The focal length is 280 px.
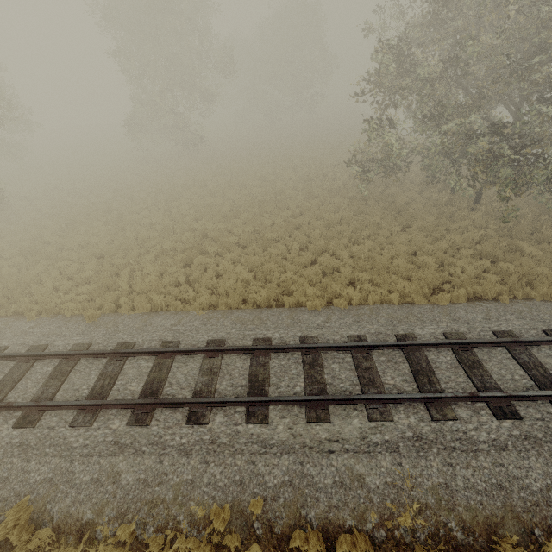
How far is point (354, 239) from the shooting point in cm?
1362

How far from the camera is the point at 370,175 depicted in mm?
15930

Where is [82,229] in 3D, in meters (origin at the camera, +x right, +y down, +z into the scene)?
(-11.26, -2.68, 16.05)

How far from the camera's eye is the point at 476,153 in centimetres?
1094

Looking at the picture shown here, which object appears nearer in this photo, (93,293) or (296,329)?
(296,329)

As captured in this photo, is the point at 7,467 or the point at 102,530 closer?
the point at 102,530

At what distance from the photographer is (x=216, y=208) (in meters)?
16.9

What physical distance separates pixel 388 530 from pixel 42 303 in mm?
13056

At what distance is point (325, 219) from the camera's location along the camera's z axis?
15.6 metres

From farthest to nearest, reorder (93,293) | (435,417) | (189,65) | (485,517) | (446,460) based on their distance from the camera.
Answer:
1. (189,65)
2. (93,293)
3. (435,417)
4. (446,460)
5. (485,517)

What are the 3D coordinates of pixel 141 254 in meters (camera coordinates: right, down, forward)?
(-6.81, -1.07, 14.01)

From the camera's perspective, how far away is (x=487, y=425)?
5.99 metres

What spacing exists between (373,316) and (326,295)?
6.21 feet

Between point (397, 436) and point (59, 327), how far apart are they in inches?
423

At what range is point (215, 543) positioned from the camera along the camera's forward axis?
16.7 feet

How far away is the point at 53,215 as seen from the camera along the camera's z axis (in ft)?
61.1

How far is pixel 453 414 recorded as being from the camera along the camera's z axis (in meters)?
6.17

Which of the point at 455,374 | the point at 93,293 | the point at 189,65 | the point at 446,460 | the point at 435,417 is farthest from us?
the point at 189,65

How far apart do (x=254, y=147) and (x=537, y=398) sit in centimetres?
3112

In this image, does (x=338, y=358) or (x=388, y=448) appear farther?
(x=338, y=358)

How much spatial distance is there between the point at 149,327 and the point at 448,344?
9.11 m

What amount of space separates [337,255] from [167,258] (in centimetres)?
803
